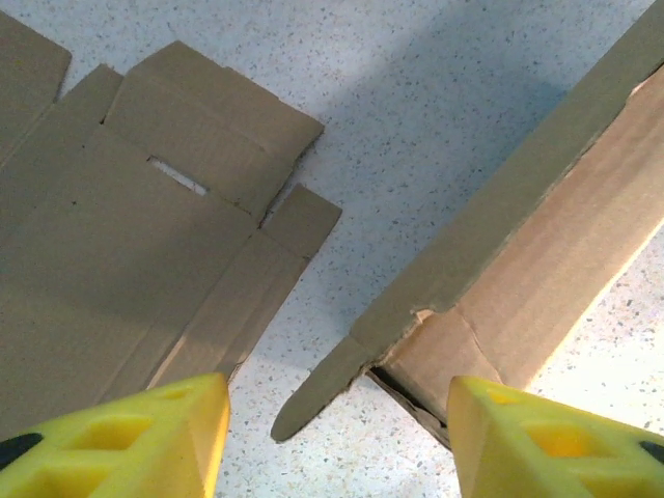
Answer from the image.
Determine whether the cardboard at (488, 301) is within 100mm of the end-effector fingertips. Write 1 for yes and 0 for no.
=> 1
